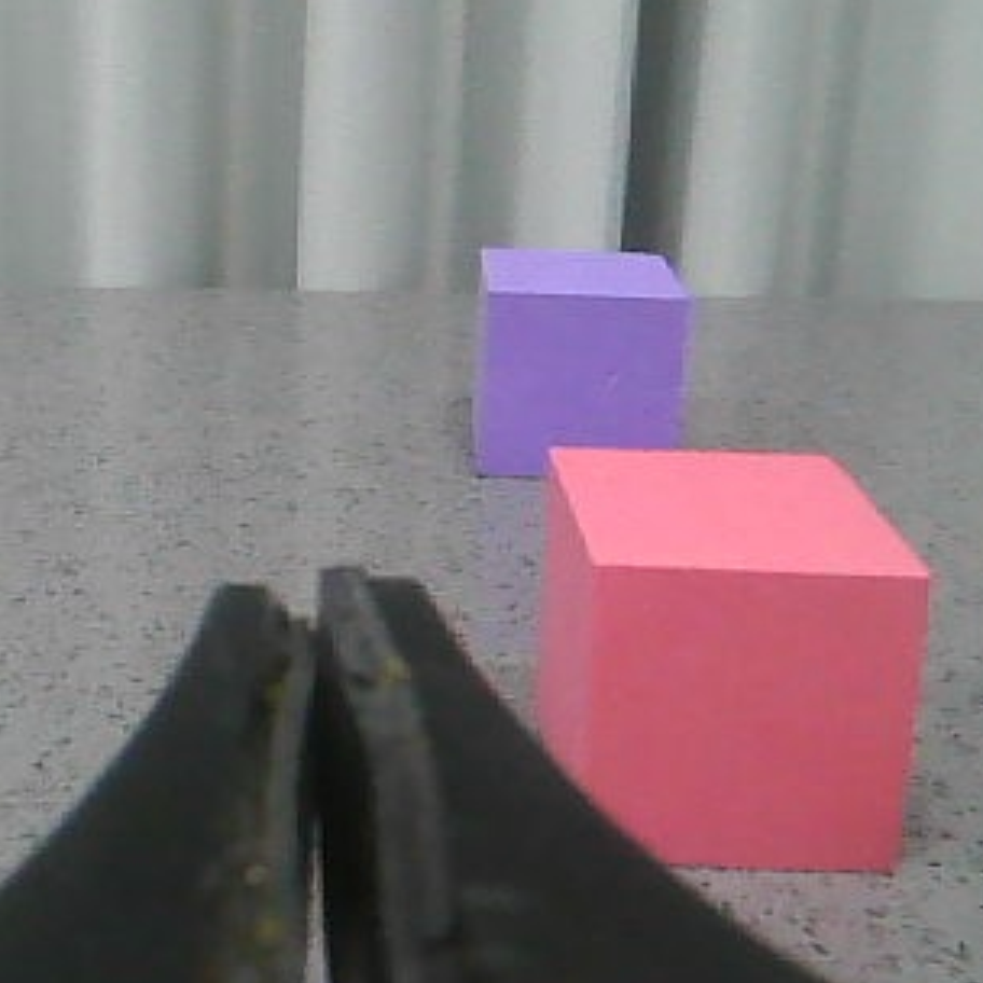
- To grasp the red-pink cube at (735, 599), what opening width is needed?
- about 7.4 centimeters
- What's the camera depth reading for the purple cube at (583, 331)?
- about 47.8 centimeters
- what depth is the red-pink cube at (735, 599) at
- about 28.5 centimeters
